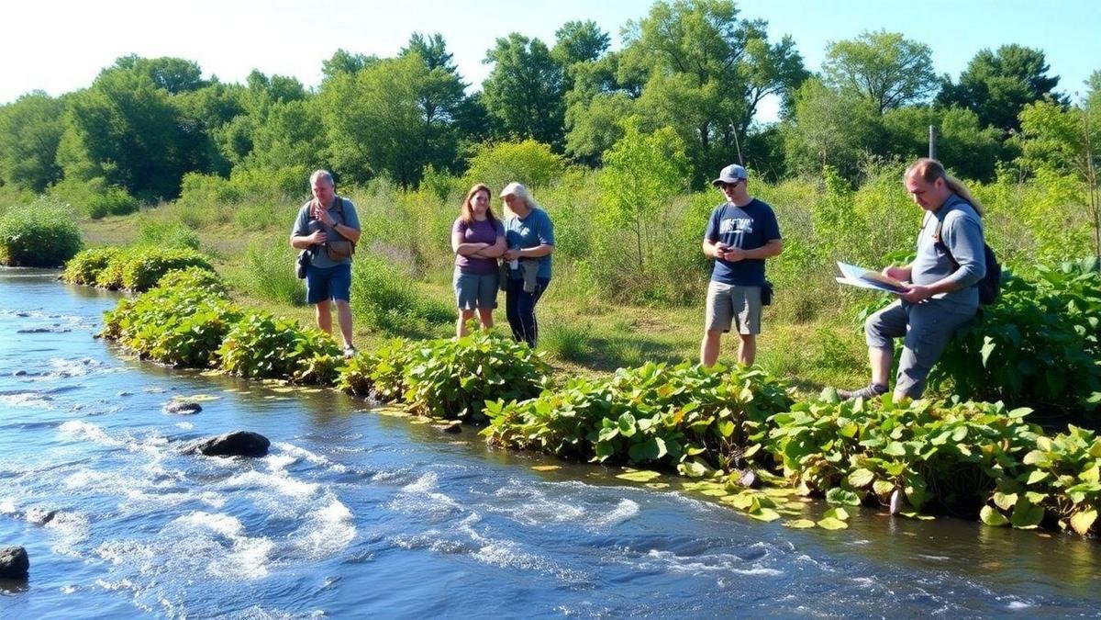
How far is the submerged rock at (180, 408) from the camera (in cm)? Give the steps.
Opposite edges: (163, 408), (202, 408)
True size ≈ 33.5 cm
Size in the image = 202 − 163 = 39 px
Focal length ≈ 1050 px
Depth = focal length × true size ÷ size in the image = 1050 × 33.5 ÷ 39 = 901.9 cm
